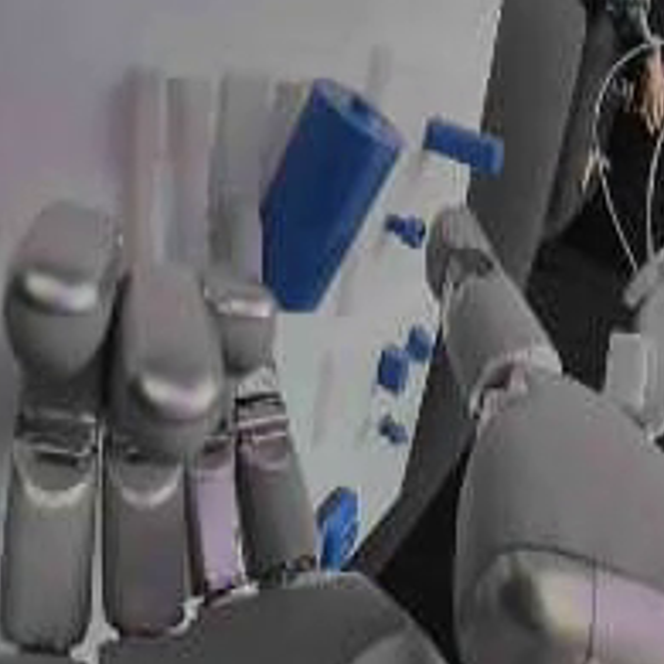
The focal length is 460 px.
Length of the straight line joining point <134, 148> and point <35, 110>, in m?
0.031 m

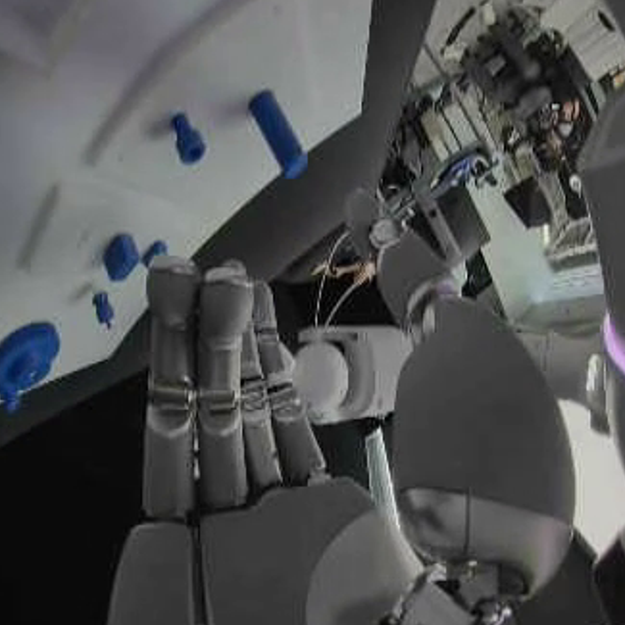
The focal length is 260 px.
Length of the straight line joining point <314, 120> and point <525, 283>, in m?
3.801 m

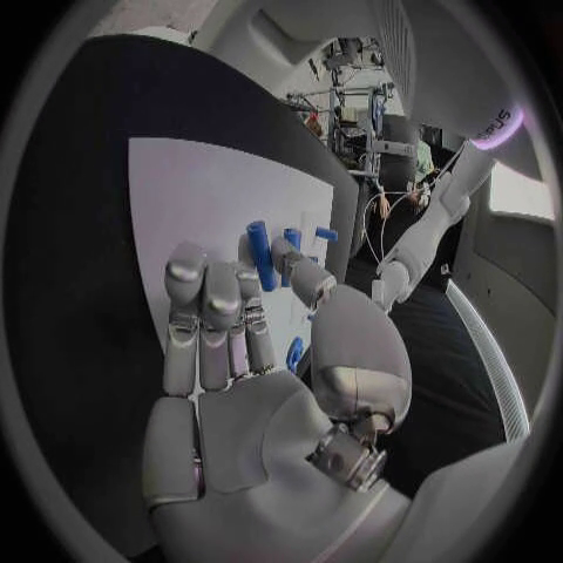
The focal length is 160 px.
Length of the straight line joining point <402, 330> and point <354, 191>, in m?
1.423 m

